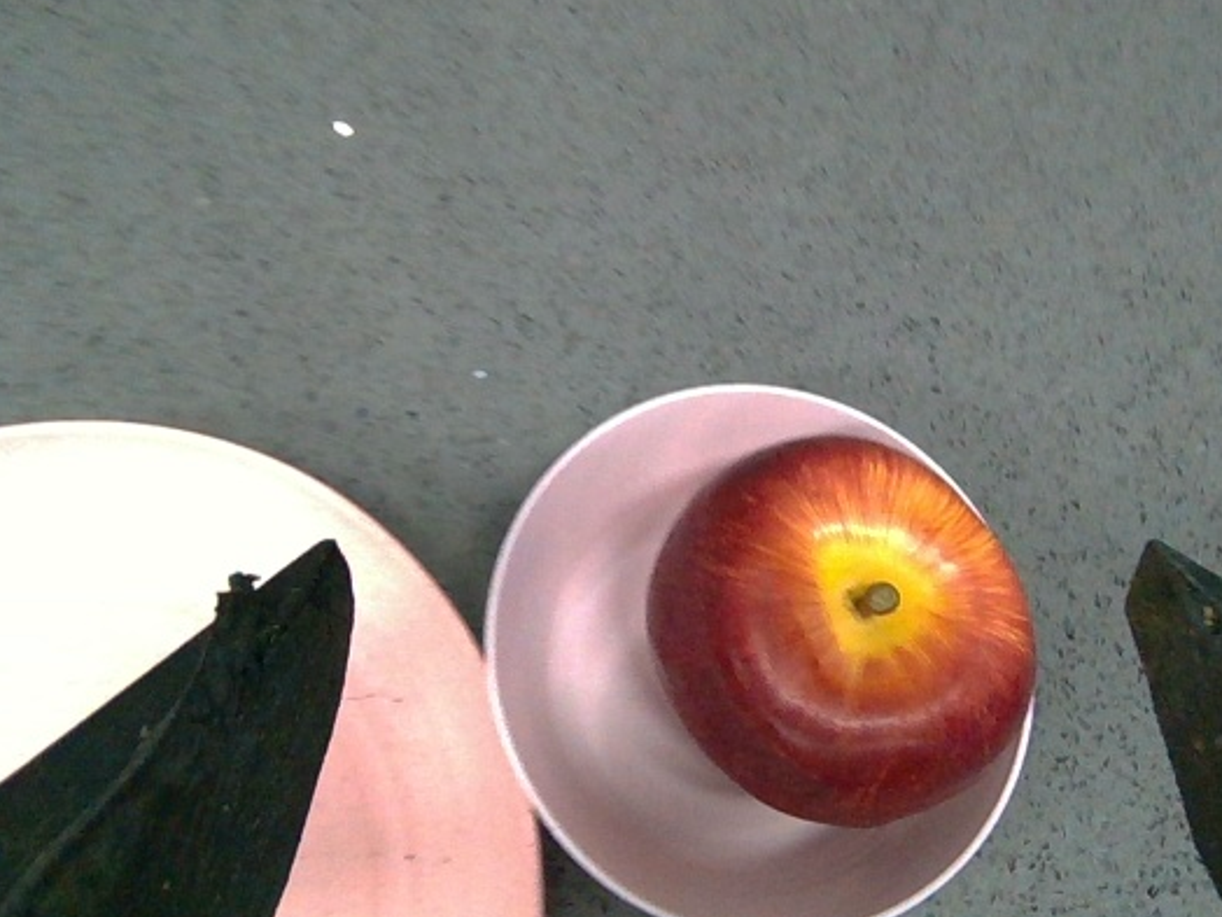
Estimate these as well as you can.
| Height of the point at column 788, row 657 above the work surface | 2.8 in |
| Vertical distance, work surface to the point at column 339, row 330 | 0.0 in |
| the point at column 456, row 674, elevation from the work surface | 1.0 in |
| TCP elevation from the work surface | 5.9 in |
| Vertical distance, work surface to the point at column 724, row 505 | 2.6 in |
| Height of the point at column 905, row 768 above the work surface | 2.7 in |
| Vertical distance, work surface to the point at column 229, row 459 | 1.2 in |
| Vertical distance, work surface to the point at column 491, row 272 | 0.0 in |
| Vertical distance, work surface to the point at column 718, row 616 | 2.6 in |
